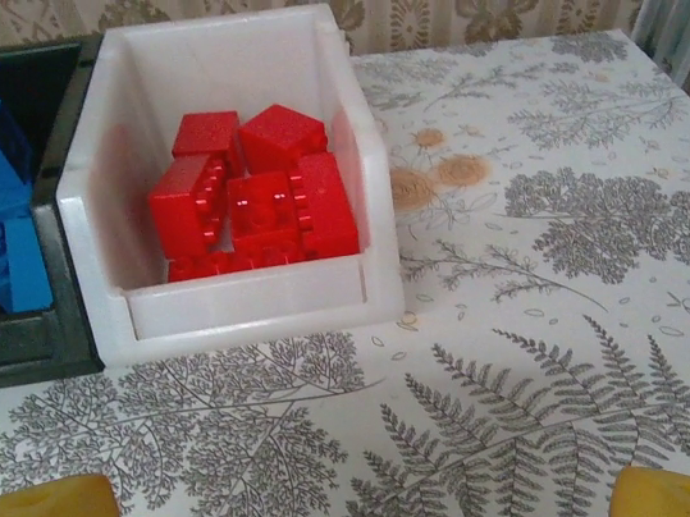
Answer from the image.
**For the far-edge white bin located at (245, 63) to reach the red studded plastic brick located at (188, 201), which vertical direction in the image does it need to move?**
down

**Suppose the fingers open to 9.1 cm. Is the red lego located at (282, 135) narrow enough to slip between them?**
yes

**Please state how far the red lego located at (282, 135) has to travel left/right, up/down and forward/back, in directions relative to the camera, to get to the red studded plastic brick located at (188, 201).**
left 3.4 cm, down 4.7 cm, back 5.1 cm

